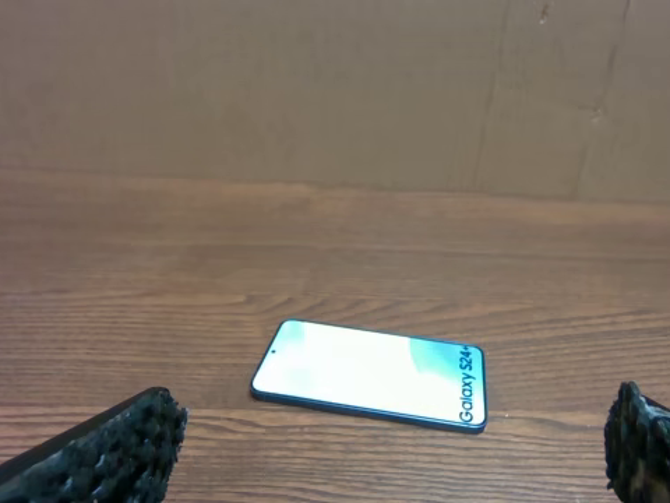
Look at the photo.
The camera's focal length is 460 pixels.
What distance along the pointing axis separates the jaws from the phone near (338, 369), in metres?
Around 0.179 metres
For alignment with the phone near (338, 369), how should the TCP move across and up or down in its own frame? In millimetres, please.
Left by 43 millimetres, down by 142 millimetres
